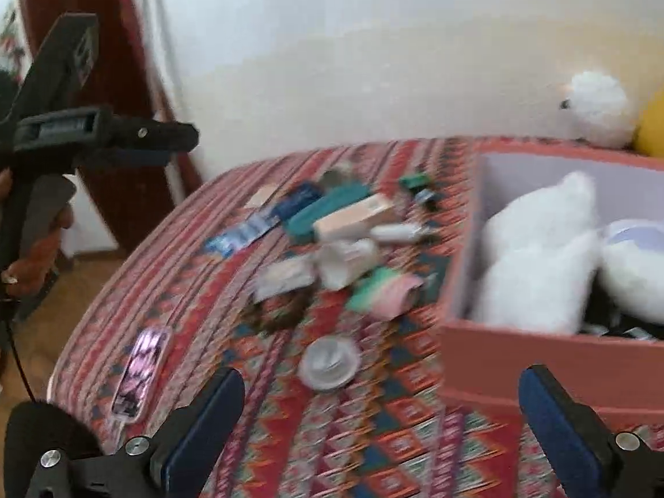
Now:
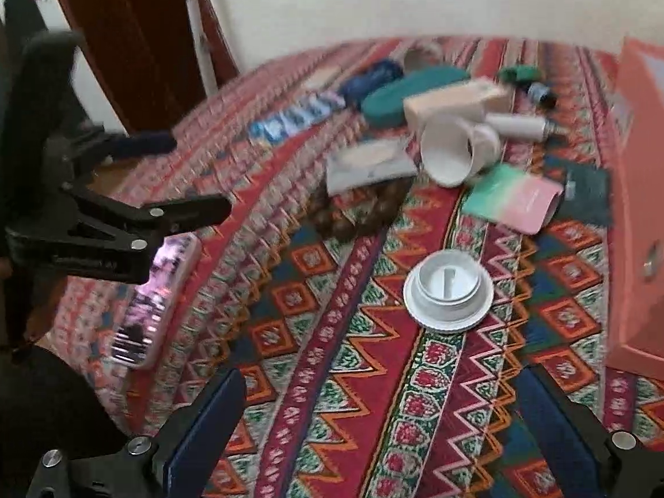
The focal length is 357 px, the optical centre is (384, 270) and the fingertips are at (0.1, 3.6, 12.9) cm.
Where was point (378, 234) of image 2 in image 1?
[291, 327]
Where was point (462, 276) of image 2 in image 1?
[335, 352]
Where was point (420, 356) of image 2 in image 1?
[311, 405]
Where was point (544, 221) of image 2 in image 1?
[403, 309]
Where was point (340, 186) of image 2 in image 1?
[265, 295]
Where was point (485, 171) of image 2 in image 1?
[367, 275]
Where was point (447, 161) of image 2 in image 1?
[335, 272]
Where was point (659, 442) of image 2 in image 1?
[485, 459]
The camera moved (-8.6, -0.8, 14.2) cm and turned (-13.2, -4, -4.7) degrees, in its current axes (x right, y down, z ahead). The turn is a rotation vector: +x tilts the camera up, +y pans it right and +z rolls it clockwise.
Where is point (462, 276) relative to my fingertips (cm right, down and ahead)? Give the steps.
Match in image 1: (335, 352)
Lens distortion: small
Without the rotation = (335, 352) rotated by (13.2, 4, 4.7) degrees = (358, 265)
Shift in x = 358 − 462 = -104 px
Pixels from centre = 358 − 384 = -26 px
Depth = (focal length × move right − pixels from centre × move ahead) / shift = (357 × (-8.6) − (-26) × 14.2) / (-104) = (-3070.2 − (-369.2)) / (-104) = -2701 / (-104) = 26.0 cm
Right of the camera = (x − centre x) × depth / focal length = (462 − 384) × 26.0 / 357 = 5.7 cm
Down from the camera = (y − centre y) × depth / focal length = (276 − 270) × 26.0 / 357 = 0.4 cm
From the fingertips = (right, down, depth) − fingertips = (5.7, 0.4, 26.0) − (0.1, 3.6, 12.9) = (5.6, -3.2, 13.1) cm
Between the fingers? no
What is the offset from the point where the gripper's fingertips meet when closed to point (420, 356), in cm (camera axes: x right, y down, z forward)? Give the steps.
Match in image 1: (311, 405)
Lens distortion: too large to triangulate
Depth by eye ≈ 24.7 cm
Right of the camera ≈ 2.5 cm
Down from the camera ≈ 6.1 cm
From the fingertips = (right, down, depth) − fingertips = (2.5, 6.1, 24.7) − (0.1, 3.6, 12.9) = (2.4, 2.5, 11.8) cm
Between the fingers? no
